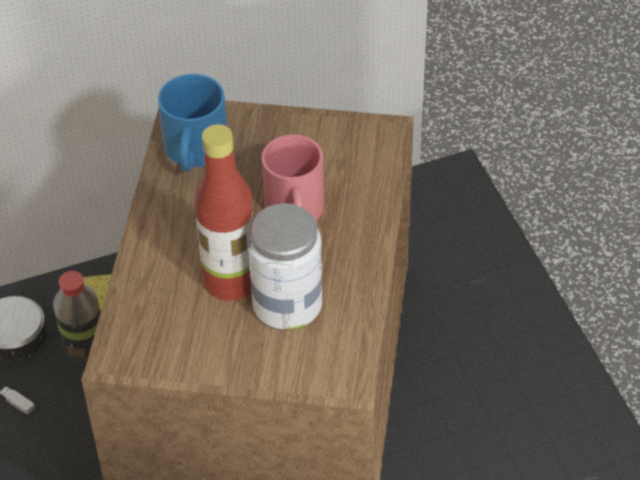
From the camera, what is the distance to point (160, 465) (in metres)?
1.821

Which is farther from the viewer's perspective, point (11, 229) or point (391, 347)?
point (11, 229)

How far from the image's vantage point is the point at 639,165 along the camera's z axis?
3.198 m

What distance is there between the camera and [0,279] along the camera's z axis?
2.458 meters

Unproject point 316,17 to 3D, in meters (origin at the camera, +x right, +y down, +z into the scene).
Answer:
(-0.005, -0.316, 2.296)

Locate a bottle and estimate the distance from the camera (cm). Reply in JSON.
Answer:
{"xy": [76, 316], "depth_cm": 200.5}

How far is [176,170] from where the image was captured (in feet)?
6.244

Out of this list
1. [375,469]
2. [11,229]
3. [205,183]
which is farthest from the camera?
[11,229]

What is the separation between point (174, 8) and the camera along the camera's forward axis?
7.176 feet

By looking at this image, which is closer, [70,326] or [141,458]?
[141,458]

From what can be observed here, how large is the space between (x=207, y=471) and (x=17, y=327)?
39.6cm

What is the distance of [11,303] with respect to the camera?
2.100 meters

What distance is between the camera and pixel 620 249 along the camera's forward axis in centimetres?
305.9

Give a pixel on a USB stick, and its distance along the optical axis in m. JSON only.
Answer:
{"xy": [17, 400], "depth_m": 2.033}

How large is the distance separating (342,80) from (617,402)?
676mm

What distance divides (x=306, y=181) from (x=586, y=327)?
127.7cm

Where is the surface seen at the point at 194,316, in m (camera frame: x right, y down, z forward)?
(-0.137, 0.083, 1.763)

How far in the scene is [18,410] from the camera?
2034mm

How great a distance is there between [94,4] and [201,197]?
0.561 meters
